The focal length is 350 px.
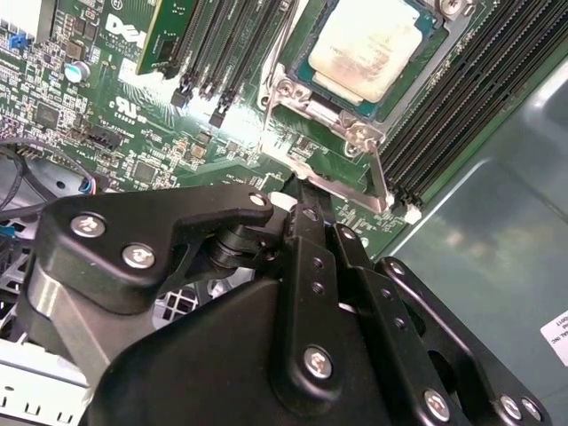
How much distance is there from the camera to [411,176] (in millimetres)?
205

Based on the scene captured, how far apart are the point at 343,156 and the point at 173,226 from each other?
0.460 feet

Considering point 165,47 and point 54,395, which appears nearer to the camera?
point 165,47

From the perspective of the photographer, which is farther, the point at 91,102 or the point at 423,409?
the point at 91,102

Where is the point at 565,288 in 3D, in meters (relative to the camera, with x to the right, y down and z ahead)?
(0.107, 0.029, 0.131)

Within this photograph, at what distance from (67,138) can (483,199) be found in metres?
0.23

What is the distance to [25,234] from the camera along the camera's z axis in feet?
0.77

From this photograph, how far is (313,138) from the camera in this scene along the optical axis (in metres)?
0.20

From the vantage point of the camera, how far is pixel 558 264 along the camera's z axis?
0.449 feet

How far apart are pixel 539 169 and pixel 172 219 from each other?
167mm

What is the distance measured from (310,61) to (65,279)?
0.471 ft

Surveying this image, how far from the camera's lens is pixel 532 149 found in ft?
0.56

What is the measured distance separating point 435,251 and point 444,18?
0.395 feet

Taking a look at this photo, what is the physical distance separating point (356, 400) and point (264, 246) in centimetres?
5.6

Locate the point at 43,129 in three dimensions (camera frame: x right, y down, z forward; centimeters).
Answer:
(-13.5, -4.7, 19.7)

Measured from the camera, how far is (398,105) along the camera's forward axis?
184mm

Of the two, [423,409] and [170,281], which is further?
[170,281]

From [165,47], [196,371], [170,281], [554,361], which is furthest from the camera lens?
[165,47]

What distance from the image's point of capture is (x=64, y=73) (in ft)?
0.59

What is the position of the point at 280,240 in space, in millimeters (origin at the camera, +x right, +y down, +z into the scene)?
(0, 10, 116)

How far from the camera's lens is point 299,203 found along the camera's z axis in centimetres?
13.6

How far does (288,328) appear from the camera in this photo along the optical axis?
0.07 meters

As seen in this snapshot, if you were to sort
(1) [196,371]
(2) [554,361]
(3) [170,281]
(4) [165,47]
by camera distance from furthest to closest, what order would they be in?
(4) [165,47]
(2) [554,361]
(3) [170,281]
(1) [196,371]
